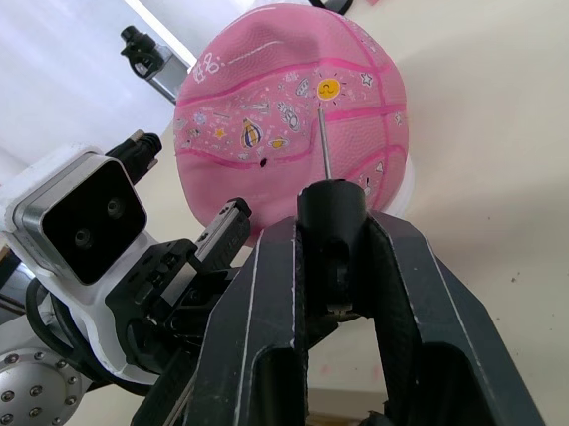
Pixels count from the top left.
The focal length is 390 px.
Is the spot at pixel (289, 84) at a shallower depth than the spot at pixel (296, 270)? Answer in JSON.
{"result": false}
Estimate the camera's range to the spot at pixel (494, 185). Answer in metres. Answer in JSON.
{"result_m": 0.23}
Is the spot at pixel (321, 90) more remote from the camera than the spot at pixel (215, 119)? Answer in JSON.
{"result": false}
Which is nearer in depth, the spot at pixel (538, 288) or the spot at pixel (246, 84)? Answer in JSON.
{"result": "spot at pixel (538, 288)"}
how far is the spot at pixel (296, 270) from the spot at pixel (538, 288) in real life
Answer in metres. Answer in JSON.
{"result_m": 0.16}
